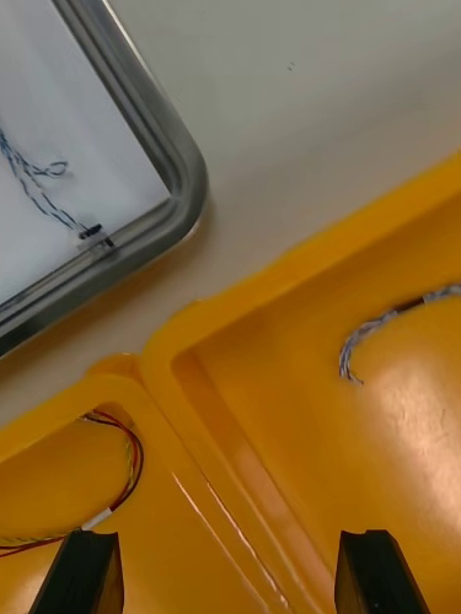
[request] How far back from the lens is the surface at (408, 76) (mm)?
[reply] 290 millimeters.
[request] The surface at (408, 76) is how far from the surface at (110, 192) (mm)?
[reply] 192 millimeters.
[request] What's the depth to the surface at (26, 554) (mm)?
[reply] 330 millimeters.
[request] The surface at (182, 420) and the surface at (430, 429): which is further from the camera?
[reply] The surface at (430, 429).
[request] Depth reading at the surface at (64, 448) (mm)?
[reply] 318 millimeters.
